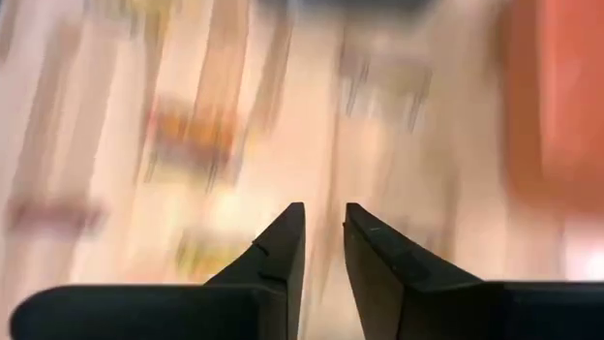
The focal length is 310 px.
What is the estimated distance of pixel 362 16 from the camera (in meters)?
0.32

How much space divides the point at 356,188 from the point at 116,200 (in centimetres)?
22.9

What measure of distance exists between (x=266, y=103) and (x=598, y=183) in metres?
0.32

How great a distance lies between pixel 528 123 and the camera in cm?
25.5

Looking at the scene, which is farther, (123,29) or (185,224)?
(123,29)

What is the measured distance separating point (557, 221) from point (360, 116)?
203 millimetres

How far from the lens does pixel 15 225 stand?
0.978ft

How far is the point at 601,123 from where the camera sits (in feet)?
0.96

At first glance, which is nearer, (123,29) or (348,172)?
(348,172)

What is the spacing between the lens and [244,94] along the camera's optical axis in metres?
0.31

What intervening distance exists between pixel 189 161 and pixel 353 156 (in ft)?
0.52

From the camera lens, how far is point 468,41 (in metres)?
0.31

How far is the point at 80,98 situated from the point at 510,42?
42.6 centimetres

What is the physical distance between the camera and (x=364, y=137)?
0.30m

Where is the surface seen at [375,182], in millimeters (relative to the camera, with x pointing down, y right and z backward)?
(12, 68, -296)

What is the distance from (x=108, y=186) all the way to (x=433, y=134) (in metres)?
0.32

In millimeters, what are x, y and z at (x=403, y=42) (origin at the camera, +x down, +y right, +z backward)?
(-127, 101, -313)

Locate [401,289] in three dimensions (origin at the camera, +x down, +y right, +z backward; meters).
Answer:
(0.024, 0.020, -0.064)

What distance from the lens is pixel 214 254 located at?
0.935ft

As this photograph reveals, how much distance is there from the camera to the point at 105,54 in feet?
1.04
